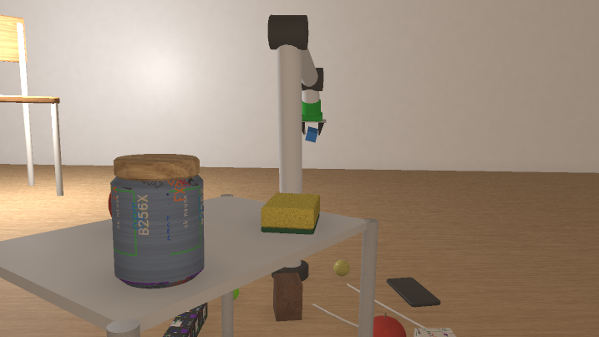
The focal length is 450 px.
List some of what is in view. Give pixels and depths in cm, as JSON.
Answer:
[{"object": "block", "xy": [287, 297], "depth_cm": 91.6}, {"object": "jar", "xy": [157, 219], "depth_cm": 35.6}]

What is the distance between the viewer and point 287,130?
104.8 cm

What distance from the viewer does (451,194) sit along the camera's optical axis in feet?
7.83

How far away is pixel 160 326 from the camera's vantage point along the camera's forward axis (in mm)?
892

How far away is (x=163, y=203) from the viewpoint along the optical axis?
356 mm

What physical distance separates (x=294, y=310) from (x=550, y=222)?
1376 mm

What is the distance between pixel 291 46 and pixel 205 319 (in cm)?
60.7

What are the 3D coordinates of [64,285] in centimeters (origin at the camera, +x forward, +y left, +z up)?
(37.3, 19.3, -9.7)

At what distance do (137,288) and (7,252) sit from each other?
0.593 ft

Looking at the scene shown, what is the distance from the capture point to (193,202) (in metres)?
0.37

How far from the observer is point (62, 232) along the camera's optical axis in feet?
1.72

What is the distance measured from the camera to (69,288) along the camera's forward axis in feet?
1.20

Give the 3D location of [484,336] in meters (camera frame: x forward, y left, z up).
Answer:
(0.867, -0.366, -0.331)

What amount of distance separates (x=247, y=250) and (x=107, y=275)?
0.450 ft

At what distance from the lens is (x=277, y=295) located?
912mm
